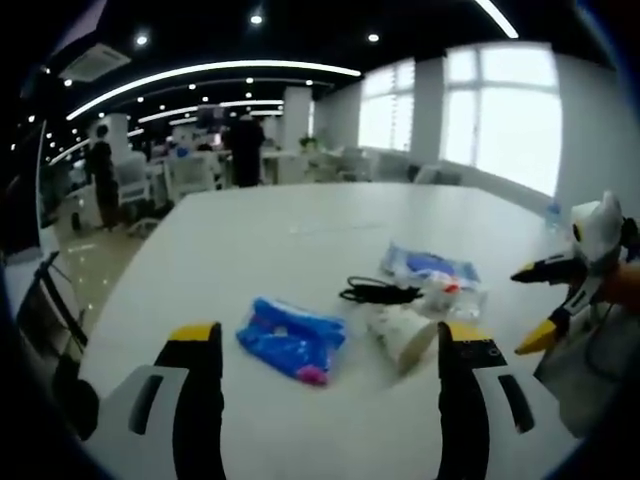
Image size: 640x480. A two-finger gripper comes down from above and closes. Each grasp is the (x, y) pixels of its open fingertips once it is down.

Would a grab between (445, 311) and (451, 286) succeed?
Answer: Yes

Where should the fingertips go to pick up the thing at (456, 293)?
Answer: [[419, 285], [461, 302]]

